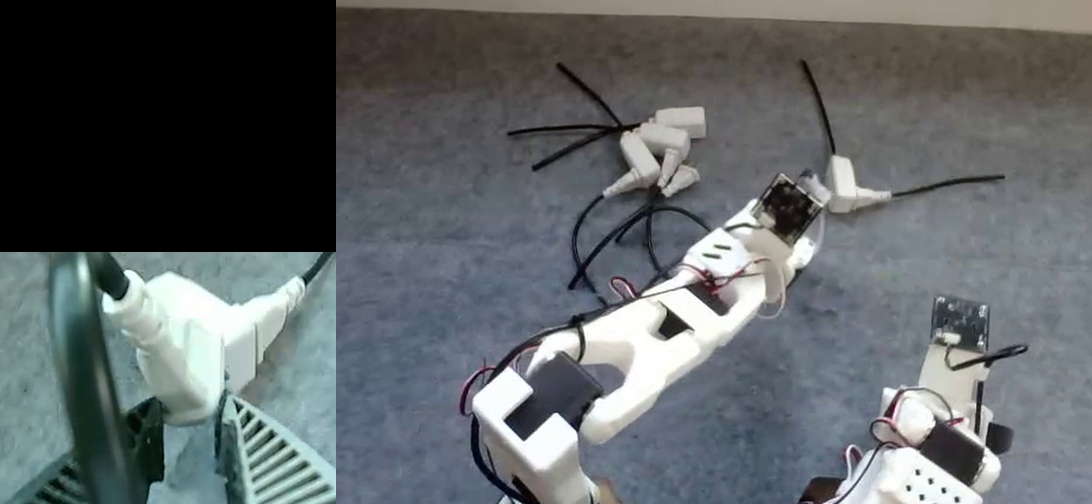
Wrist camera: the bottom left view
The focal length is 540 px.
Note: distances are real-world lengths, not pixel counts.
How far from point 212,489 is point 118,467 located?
4.29 inches

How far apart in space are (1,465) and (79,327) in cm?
13.8

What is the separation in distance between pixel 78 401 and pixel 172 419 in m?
0.062

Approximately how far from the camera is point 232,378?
0.618 feet

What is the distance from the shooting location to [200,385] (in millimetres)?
128

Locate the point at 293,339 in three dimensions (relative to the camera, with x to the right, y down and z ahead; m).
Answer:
(0.050, -0.015, 0.211)

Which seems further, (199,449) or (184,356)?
(199,449)

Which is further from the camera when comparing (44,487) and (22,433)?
(22,433)

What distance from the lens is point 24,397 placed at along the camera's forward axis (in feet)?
0.699

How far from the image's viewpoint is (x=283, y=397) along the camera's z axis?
19.6 cm

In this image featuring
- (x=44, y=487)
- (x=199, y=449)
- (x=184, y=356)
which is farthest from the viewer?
(x=199, y=449)

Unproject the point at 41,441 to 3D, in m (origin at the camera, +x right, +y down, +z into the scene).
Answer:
(-0.045, 0.022, 0.200)

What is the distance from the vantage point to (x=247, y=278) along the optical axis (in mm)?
235

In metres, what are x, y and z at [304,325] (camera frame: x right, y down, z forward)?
(0.055, -0.021, 0.214)

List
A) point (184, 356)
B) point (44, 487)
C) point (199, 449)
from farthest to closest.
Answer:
point (199, 449) > point (184, 356) > point (44, 487)

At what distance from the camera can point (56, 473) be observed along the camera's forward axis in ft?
0.341

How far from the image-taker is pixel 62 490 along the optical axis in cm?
10.1

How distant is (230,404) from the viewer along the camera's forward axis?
5.12 inches

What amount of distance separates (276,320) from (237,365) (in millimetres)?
26

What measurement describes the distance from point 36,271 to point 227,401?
157 millimetres

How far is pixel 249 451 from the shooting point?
4.35 inches

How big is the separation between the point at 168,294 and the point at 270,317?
1.52 inches
